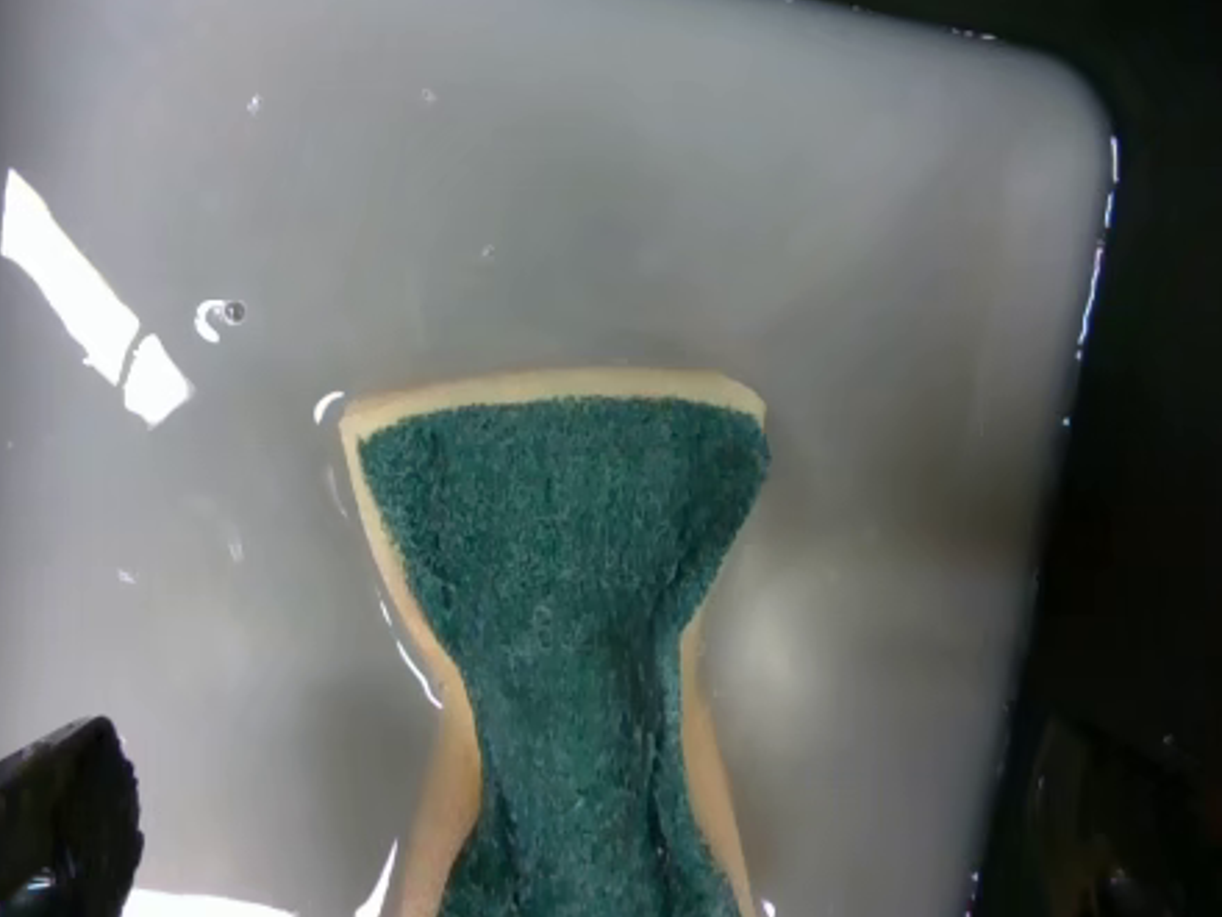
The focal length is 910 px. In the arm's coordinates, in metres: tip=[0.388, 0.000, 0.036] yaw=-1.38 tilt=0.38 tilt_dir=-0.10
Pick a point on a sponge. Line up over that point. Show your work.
Sponge: at (556, 484)
Spot straight below the gripper: (563, 717)
Gap right in the picture ~ -0.001 m
Gap up in the picture ~ 0.029 m
Picture right, in the arm's axes = (cos(yaw), sin(yaw)) = (cos(-1.38), sin(-1.38)) = (0.190, -0.982)
Picture up, in the arm's axes = (-sin(yaw), cos(yaw)) = (0.982, 0.190)
Move = gap right * picture right + gap up * picture up = -0.001 * (0.190, -0.982) + 0.029 * (0.982, 0.190) = (0.028, 0.006) m
New position = tip + move = (0.388, 0.000) + (0.028, 0.006) = (0.416, 0.006) m
Distance to move = sqrt(0.028**2 + 0.006**2) = 0.029 m
Lined up before moving (within 0.02 m)? 0.029 >= 0.02, so no
